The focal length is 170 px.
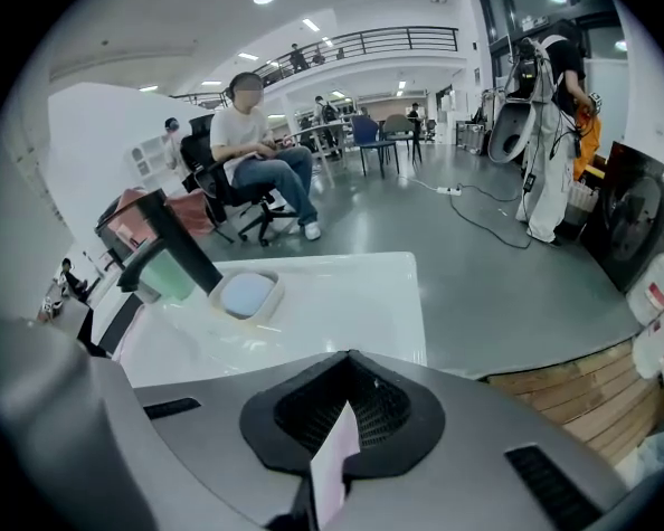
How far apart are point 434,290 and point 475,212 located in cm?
87.8

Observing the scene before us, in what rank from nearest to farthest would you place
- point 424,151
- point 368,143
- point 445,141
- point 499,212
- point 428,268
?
point 428,268, point 499,212, point 368,143, point 424,151, point 445,141

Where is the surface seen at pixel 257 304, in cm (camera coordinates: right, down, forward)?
(-8.7, 4.5, 18.7)

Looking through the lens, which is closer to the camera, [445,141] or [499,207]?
[499,207]

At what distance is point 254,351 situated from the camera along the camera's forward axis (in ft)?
0.573

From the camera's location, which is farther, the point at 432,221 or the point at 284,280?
the point at 432,221

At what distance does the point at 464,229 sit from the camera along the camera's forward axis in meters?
0.903

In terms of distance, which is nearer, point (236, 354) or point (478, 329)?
point (236, 354)

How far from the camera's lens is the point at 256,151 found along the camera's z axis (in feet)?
3.206

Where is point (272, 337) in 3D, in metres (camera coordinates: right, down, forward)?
(-0.069, 0.080, 0.179)

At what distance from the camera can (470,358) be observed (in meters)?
0.441

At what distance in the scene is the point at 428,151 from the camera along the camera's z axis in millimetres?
2831

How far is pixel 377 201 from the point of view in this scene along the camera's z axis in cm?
143.6

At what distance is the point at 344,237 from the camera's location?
1.139 meters

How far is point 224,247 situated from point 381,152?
238.3cm

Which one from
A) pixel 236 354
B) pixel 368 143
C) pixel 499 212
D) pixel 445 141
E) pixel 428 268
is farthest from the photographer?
pixel 445 141

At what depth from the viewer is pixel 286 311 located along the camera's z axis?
0.632ft

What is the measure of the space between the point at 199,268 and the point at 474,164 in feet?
10.904

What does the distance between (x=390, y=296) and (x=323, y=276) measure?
8.5 cm

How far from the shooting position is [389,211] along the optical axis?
4.131 ft

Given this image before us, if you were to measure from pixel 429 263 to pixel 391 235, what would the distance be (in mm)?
328

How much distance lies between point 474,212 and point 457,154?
2.690 metres

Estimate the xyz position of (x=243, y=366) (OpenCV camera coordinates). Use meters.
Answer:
(-0.105, 0.114, 0.167)
